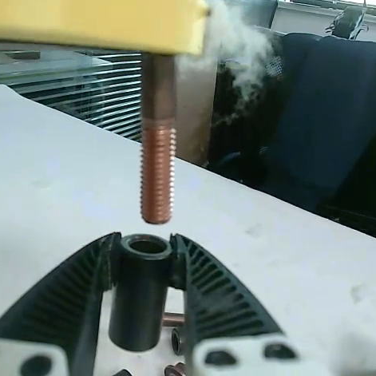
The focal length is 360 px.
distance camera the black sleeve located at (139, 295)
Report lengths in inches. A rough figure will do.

around 5 in

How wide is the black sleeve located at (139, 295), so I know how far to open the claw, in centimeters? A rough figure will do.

around 2 cm

